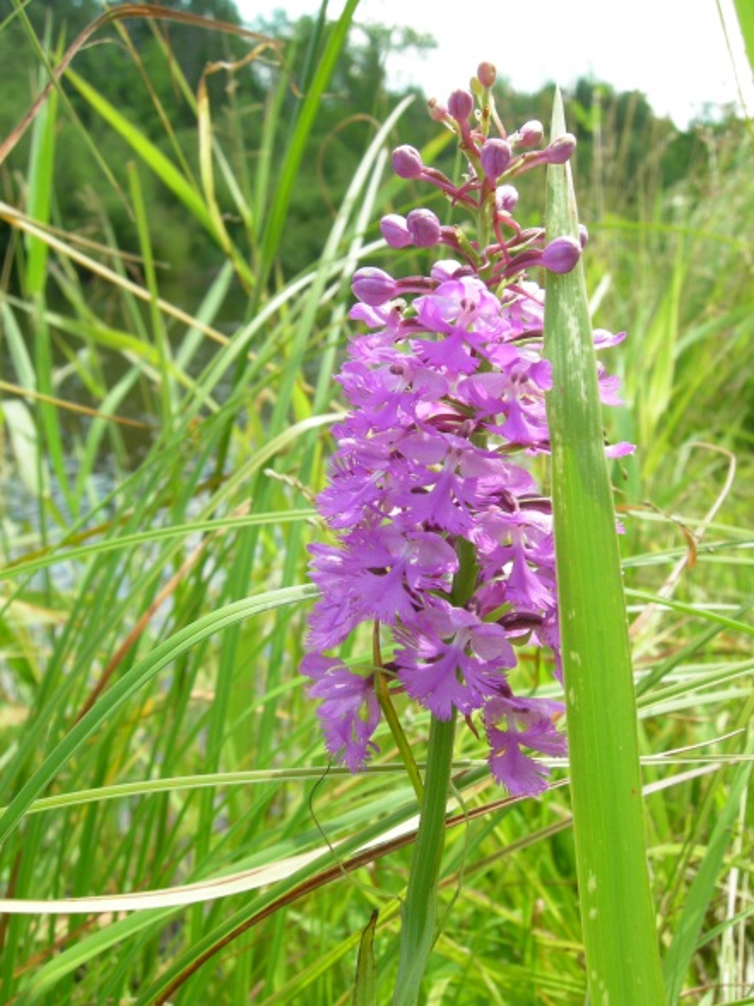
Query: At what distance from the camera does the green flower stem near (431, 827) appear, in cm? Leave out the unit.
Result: 28.6
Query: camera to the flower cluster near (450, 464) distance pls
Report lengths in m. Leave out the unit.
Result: 0.292
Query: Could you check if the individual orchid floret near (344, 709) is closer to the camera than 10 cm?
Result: no
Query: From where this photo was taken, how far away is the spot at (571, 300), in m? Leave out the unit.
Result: 0.254
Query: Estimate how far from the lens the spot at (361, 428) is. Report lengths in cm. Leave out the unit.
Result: 30.3
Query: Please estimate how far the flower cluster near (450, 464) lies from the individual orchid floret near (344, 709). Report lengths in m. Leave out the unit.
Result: 0.051
